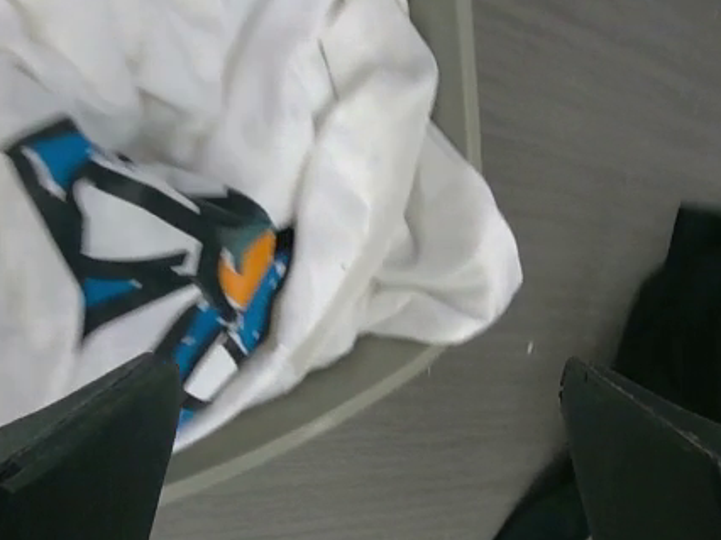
Quick one: depth of the spot at (209, 417)? (in cm) 25.1 cm
Report the depth value at the spot at (82, 422). (in cm) 10.2 cm
Please report the distance between the lens and the spot at (378, 405). (in cm) 37.3 cm
At what distance from the camera does the spot at (209, 327) appear? (in cm) 23.3 cm
Let me know the depth of the spot at (104, 498). (in cm) 10.8 cm
